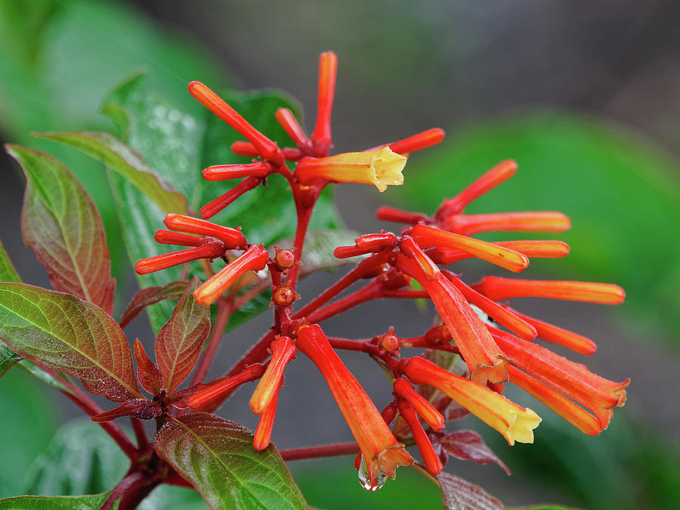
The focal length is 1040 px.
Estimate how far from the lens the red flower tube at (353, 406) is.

approx. 0.111 m

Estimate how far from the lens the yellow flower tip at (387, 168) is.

approx. 0.118 m

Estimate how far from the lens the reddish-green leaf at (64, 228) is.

approx. 0.131 m

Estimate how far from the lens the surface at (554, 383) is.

approx. 0.118 m

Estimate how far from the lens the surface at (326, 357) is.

approx. 0.114 m

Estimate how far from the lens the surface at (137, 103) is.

approx. 0.164 m

